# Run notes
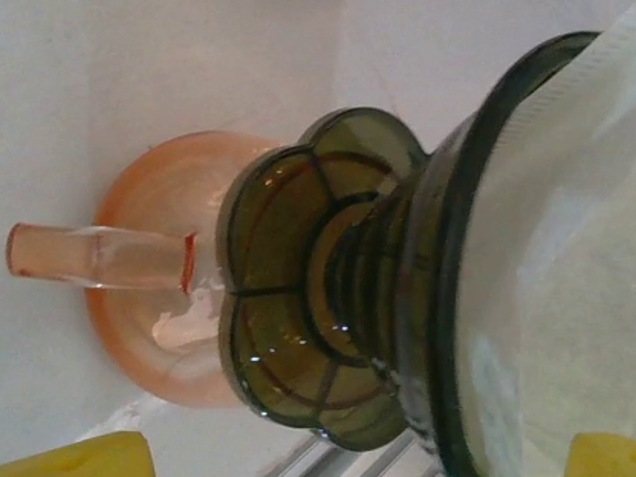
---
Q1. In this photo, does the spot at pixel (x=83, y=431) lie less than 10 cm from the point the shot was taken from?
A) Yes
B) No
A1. B) No

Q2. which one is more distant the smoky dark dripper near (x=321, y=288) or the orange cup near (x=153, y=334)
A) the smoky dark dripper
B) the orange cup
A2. B) the orange cup

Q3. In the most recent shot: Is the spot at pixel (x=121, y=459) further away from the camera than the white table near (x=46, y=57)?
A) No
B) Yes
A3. A) No

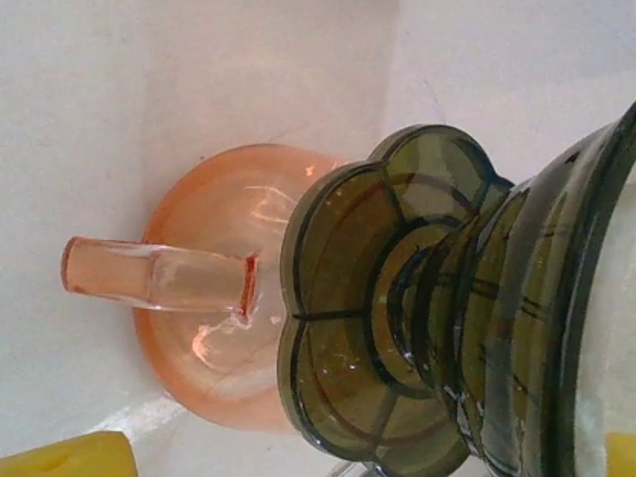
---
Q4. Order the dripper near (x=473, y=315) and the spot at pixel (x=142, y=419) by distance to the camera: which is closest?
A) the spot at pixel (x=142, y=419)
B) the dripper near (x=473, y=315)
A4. B) the dripper near (x=473, y=315)

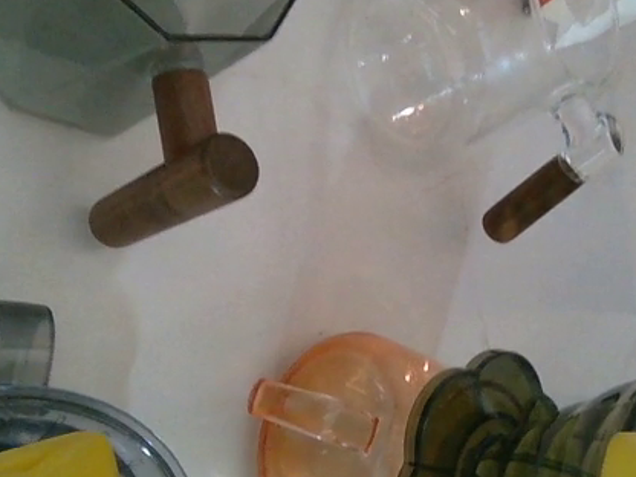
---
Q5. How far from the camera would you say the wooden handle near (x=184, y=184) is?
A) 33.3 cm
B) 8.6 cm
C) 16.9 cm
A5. C) 16.9 cm

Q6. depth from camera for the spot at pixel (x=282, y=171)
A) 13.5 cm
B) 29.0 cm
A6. B) 29.0 cm

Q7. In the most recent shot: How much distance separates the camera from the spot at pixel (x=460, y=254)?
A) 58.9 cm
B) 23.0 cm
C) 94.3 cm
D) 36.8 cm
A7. D) 36.8 cm

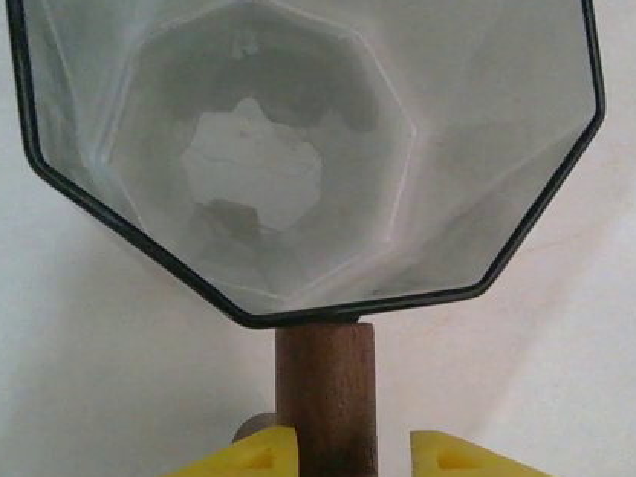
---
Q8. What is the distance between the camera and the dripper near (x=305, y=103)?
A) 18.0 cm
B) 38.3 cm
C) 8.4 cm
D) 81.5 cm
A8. A) 18.0 cm

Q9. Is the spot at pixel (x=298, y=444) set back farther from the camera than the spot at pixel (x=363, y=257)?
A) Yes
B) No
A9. B) No

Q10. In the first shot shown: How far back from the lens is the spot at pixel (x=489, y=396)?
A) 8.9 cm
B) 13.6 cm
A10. A) 8.9 cm

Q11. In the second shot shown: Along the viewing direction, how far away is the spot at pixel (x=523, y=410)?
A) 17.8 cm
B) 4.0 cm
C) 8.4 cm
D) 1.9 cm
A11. C) 8.4 cm

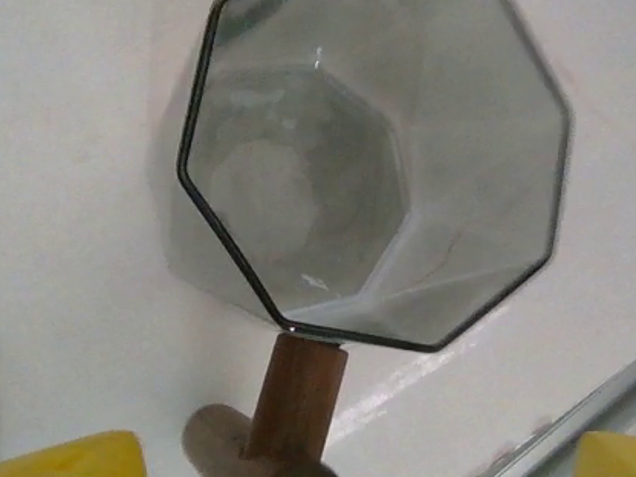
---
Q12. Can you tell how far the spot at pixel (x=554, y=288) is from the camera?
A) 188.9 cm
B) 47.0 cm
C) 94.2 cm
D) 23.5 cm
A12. D) 23.5 cm

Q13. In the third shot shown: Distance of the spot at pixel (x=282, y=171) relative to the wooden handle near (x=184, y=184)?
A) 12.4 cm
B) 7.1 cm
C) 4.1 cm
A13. A) 12.4 cm

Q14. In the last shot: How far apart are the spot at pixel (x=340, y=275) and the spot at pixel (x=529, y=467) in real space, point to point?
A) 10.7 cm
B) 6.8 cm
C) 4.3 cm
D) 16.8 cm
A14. A) 10.7 cm

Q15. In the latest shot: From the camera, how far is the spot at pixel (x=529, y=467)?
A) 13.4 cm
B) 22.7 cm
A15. B) 22.7 cm

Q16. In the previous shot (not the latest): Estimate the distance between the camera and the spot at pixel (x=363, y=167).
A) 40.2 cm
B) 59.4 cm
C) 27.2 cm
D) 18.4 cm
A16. D) 18.4 cm

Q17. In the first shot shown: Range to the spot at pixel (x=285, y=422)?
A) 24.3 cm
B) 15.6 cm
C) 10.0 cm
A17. B) 15.6 cm

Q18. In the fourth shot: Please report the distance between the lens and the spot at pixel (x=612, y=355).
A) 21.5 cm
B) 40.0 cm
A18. A) 21.5 cm

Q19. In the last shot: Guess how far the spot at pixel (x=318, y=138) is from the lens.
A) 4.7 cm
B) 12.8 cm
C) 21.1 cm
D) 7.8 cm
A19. C) 21.1 cm

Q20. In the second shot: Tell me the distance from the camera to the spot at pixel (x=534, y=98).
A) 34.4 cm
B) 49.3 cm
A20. A) 34.4 cm

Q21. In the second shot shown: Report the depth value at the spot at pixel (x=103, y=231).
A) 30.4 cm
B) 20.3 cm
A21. B) 20.3 cm

